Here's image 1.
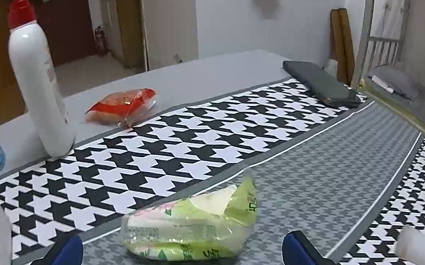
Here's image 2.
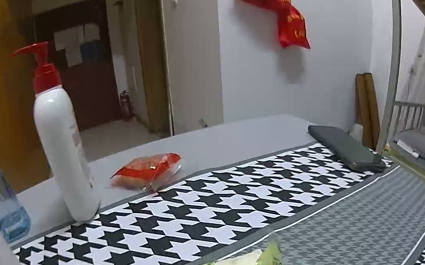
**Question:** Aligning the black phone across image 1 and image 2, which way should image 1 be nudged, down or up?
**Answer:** down

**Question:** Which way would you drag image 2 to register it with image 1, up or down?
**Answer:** up

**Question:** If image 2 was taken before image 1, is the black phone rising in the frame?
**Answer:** yes

